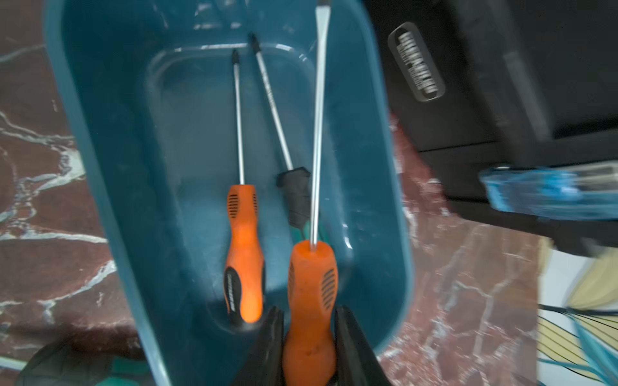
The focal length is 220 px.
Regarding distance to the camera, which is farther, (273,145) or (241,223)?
(273,145)

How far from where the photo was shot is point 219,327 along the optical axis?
0.170 m

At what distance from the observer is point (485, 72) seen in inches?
5.62

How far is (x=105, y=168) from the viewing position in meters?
0.101

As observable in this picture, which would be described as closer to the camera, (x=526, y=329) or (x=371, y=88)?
(x=371, y=88)

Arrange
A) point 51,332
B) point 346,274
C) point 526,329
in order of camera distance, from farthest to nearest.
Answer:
point 526,329 → point 346,274 → point 51,332

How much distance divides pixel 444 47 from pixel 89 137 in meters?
0.215

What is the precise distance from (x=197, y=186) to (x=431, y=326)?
301mm

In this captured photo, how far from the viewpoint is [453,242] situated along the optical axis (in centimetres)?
27.5

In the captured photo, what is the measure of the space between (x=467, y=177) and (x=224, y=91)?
0.794ft

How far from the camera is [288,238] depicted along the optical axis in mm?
190

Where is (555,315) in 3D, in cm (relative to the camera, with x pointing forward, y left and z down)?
(40.8, -46.8, 21.9)

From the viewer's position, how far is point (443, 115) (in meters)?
0.196

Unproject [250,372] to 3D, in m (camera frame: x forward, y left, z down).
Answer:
(0.060, 0.016, 0.047)

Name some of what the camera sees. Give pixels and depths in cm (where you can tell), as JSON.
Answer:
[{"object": "screwdriver", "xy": [311, 294]}, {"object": "storage box", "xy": [100, 187], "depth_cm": 9.8}]

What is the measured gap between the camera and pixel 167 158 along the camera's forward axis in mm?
154

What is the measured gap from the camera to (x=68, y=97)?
90 mm

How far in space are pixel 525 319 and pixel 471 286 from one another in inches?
6.06
